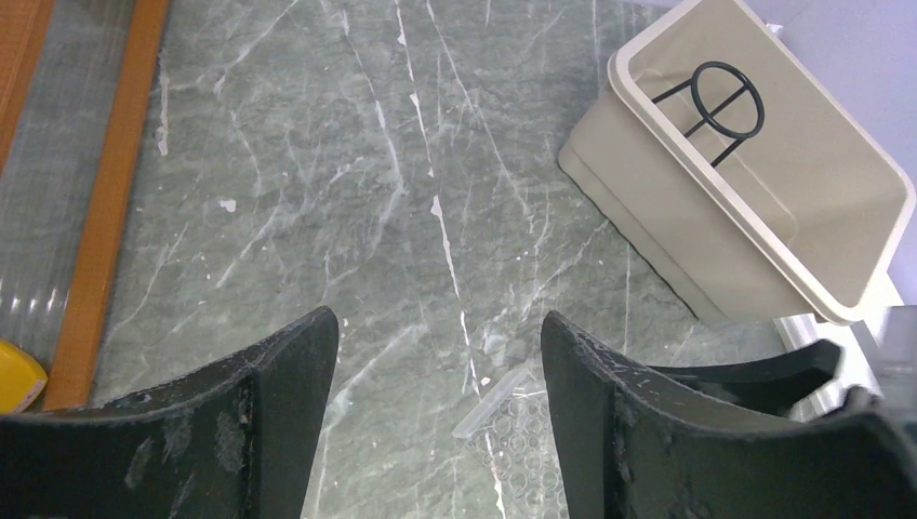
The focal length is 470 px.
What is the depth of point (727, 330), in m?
0.51
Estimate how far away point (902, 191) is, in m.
0.44
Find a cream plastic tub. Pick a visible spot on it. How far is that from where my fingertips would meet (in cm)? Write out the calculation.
Where the fingertips would meet: pixel (438, 317), depth ≈ 14.9 cm
Cream plastic tub: pixel (766, 233), depth ≈ 35.9 cm
Ahead = object depth - fingertip depth = 35.9 - 14.9 = 21.0 cm
Right of the fingertips ≈ 24.6 cm
Down from the fingertips ≈ -4.0 cm
Distance = √(ahead² + right² + down²) = √(21.0² + 24.6² + (-4.0)²) = 32.6 cm
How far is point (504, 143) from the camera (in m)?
0.49
